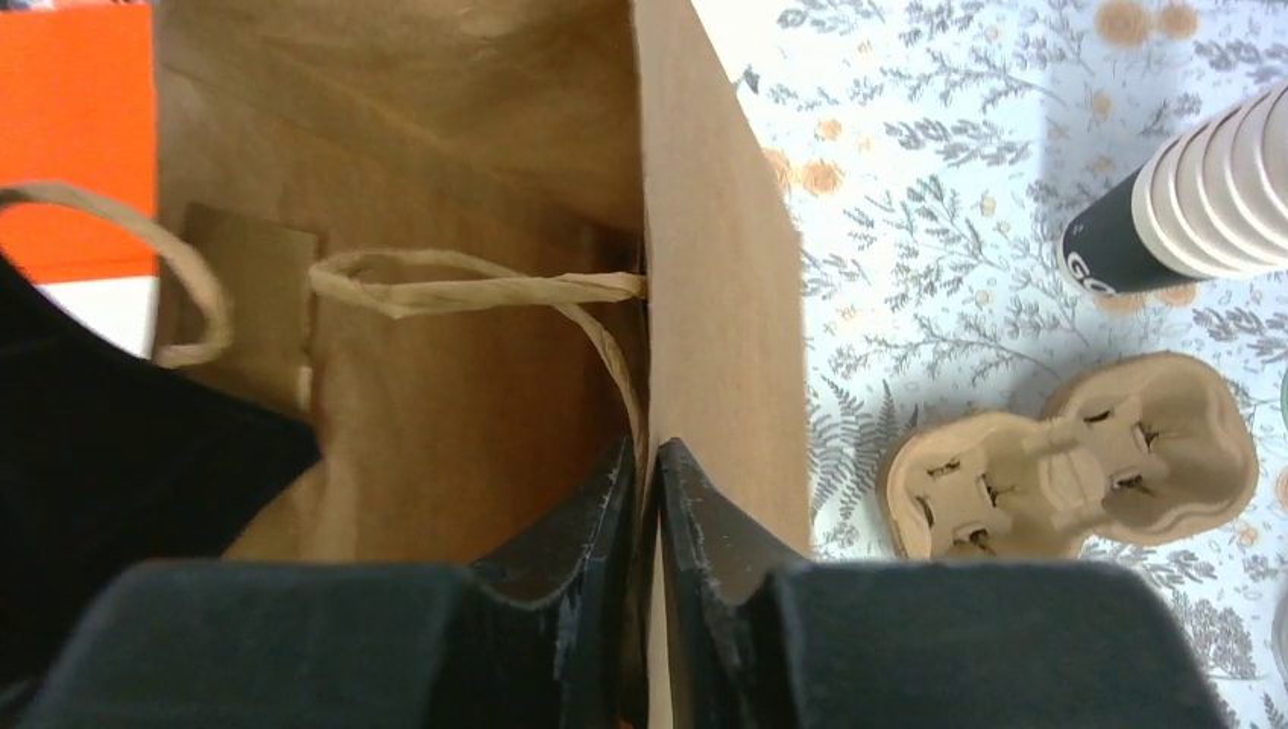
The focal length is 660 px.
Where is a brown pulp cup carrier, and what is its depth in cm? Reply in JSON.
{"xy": [1129, 470], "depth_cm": 42.0}
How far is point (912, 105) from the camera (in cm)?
48.1
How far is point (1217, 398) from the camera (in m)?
0.387
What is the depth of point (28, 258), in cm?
44.1
